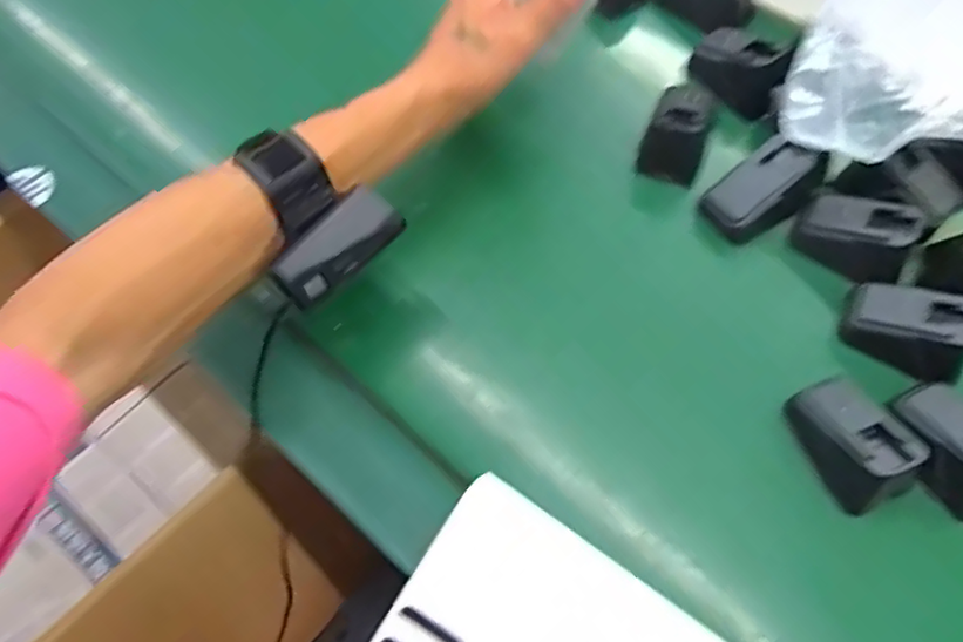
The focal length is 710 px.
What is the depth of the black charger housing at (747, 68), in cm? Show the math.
Edges: (699, 41), (781, 84)
Physical size ~ 6.3 cm
Size in the image = sqrt((781 - 699)**2 + (84 - 41)**2) = 93 px
Depth = focal length * physical size / size in the image = 710 * 6.3 / 93 = 48.1 cm
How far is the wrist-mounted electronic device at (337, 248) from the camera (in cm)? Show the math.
Edges: (284, 293), (387, 201)
Physical size ~ 7.2 cm
Size in the image = sqrt((387 - 284)**2 + (293 - 201)**2) = 138 px
Depth = focal length * physical size / size in the image = 710 * 7.2 / 138 = 37.0 cm
